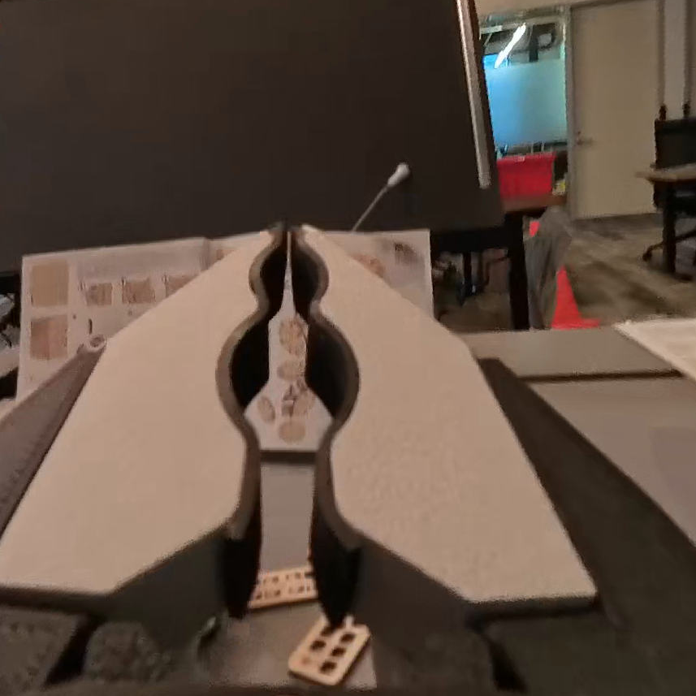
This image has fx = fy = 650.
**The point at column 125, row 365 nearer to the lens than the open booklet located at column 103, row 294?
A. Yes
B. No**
A.

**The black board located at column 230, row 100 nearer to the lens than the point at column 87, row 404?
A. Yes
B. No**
B.

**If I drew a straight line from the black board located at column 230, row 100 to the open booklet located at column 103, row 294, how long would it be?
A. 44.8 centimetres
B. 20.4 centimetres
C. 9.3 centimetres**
B.

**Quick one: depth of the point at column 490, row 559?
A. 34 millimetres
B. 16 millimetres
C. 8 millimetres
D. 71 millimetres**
D.

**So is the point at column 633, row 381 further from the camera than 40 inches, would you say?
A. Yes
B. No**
B.

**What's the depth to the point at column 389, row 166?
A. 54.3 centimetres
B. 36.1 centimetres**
A.

